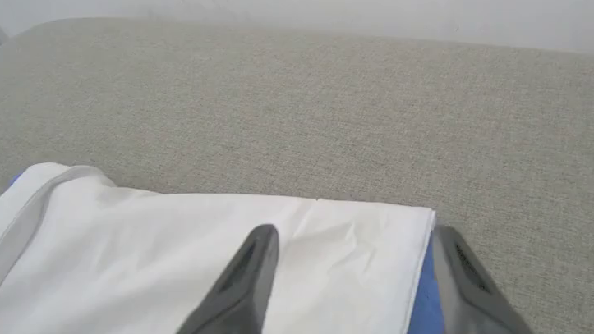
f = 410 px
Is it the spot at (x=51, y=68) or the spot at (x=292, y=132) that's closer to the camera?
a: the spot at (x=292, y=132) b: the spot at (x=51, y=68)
a
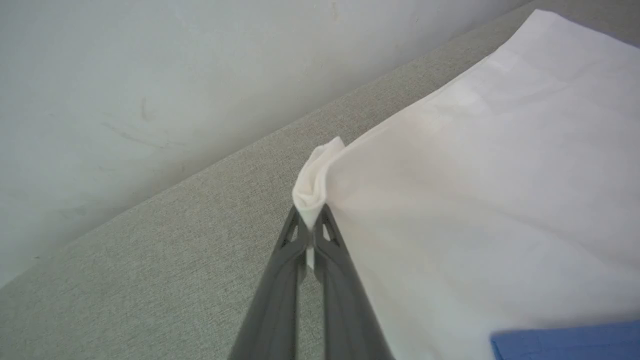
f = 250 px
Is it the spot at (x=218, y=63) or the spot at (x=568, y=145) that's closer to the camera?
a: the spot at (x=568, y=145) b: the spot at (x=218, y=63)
a
